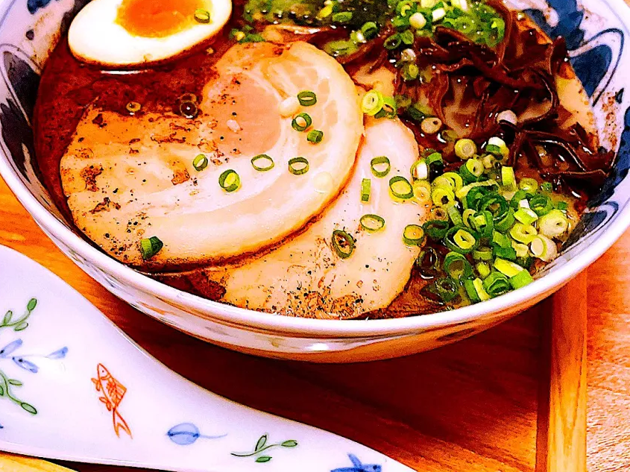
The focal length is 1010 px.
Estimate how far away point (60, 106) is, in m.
0.313
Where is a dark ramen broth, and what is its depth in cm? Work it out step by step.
Location: (441, 55)
Edge pixels: (42, 86), (593, 136)
Size in pixels = √((593 − 42)² + (136 − 86)²) = 553 px
Physical size ≈ 17.1 cm
Distance = focal length × physical size ÷ size in pixels = 1010 × 17.1 ÷ 553 = 31.2 cm
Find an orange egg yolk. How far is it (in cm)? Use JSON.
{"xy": [161, 9], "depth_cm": 33.6}
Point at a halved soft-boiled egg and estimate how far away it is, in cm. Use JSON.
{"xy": [149, 20], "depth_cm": 33.3}
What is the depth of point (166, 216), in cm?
28.0
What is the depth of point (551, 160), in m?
0.300
